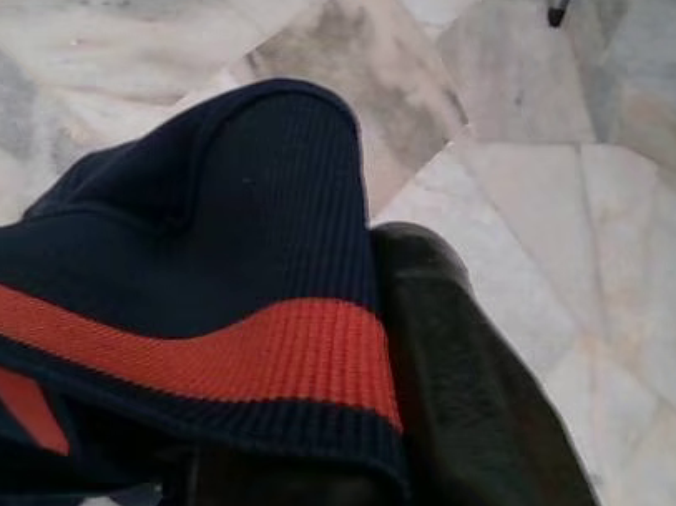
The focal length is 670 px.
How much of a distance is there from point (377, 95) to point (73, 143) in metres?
0.466

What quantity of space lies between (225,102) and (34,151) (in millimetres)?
858

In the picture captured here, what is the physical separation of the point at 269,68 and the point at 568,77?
55.2 centimetres

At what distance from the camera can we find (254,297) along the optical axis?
0.067 metres

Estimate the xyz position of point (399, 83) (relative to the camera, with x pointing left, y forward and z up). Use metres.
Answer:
(-0.099, 1.081, 0.275)

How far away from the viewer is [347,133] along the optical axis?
9.3cm

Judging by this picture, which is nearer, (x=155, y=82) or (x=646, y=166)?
(x=155, y=82)

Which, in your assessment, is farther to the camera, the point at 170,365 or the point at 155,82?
the point at 155,82

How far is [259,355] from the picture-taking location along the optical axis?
0.061 m

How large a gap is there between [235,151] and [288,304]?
0.035m

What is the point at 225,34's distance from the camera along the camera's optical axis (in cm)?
101.9

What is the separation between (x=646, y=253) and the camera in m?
1.099

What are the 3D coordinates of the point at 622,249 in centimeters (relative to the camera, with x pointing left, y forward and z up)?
(-45.0, 108.7, 0.6)

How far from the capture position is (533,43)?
120.9 centimetres

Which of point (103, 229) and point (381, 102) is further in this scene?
point (381, 102)

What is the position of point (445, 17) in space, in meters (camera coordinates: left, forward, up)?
(-0.190, 1.170, 0.416)

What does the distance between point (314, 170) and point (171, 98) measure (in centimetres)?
92.2

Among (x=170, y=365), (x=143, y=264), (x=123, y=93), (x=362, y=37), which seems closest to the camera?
(x=170, y=365)

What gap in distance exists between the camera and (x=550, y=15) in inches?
48.92

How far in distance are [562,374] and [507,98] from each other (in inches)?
18.27

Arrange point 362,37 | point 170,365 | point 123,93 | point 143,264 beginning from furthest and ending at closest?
point 362,37 > point 123,93 > point 143,264 > point 170,365

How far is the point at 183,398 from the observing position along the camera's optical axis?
60 millimetres

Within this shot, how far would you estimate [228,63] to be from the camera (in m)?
0.999
